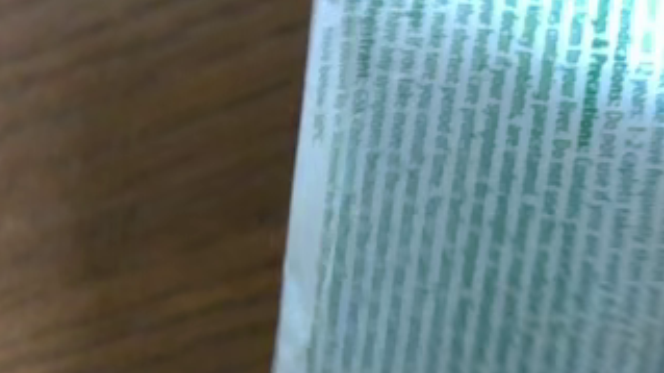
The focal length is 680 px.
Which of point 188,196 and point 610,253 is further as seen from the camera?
point 188,196

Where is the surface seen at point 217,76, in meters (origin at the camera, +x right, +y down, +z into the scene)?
(-0.017, -0.017, 0.111)

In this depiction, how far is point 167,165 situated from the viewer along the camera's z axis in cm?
11.3

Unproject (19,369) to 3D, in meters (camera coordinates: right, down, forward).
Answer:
(-0.052, 0.031, 0.119)

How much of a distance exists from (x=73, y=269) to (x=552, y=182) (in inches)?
3.26

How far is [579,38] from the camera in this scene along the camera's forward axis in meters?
0.068

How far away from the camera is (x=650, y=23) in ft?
0.216

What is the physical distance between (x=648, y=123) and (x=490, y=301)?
0.95 inches

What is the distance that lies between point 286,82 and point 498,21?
4.6 centimetres

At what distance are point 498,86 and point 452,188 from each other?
0.011 meters

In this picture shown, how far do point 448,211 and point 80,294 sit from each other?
0.238 ft

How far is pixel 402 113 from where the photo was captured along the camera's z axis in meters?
0.072

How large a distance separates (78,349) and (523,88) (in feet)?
0.284

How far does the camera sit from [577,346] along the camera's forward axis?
0.066m

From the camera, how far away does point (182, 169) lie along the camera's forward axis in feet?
0.369

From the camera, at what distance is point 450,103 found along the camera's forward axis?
0.070 m

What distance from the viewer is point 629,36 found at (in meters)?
0.066

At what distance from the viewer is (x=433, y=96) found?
7.1 centimetres

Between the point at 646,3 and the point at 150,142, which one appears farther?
the point at 150,142

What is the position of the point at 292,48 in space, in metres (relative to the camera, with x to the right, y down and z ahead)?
(-0.006, -0.021, 0.108)

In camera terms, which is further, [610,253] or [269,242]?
[269,242]
